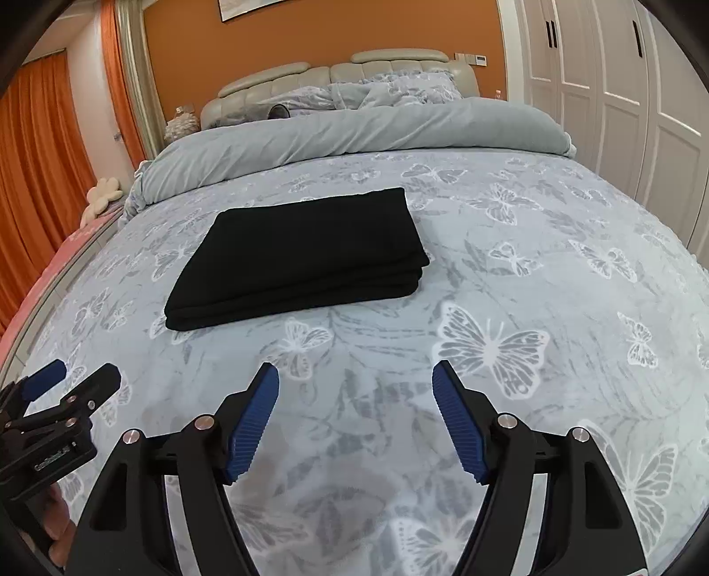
camera depth of the surface at (581, 406) (cm): 16
lens-to-surface at (211, 328) distance (cm): 29
camera proximity the surface at (329, 532) vs the surface at (313, 192): surface at (329, 532)
depth of the surface at (250, 184) (cm): 70
